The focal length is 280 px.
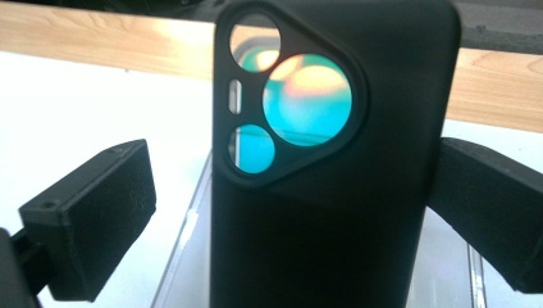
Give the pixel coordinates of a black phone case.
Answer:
(333, 212)

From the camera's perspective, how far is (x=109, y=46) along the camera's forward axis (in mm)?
313

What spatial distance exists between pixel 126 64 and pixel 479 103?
1.100 ft

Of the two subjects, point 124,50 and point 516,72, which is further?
point 124,50

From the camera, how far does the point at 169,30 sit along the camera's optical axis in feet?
1.036

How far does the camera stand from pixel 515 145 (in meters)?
0.181

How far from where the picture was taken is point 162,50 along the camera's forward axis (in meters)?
0.300

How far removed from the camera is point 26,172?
213 millimetres

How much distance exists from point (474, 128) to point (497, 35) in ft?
4.447

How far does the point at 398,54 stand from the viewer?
0.090 m

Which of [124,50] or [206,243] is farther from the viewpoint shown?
[124,50]

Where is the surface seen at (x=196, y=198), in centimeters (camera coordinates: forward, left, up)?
(18.6, 5.0, -3.0)

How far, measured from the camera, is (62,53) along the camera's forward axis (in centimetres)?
31.6

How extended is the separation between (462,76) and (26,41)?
475 millimetres

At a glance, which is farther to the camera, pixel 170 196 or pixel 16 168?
pixel 16 168

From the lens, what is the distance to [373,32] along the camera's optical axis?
0.292 ft

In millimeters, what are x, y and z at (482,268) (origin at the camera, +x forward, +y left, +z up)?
(145, -111, -60)

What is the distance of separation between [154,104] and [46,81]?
0.404ft
